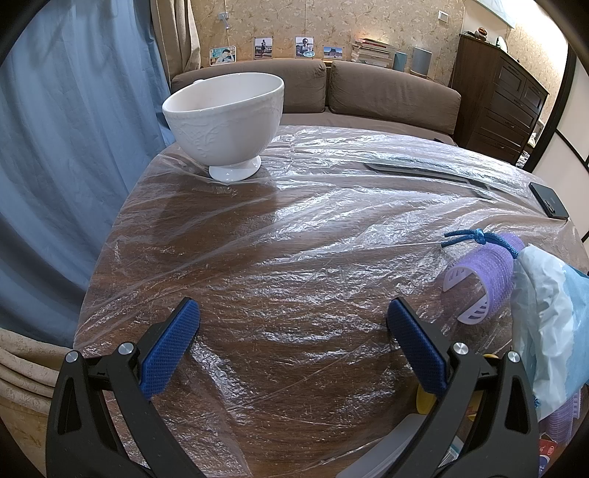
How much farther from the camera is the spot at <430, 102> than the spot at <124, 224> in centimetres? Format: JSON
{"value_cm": 93.4}

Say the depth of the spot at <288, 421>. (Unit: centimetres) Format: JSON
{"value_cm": 8.0}

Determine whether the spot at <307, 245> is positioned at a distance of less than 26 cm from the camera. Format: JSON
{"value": true}

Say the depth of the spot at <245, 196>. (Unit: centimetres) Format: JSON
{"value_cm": 15.9}

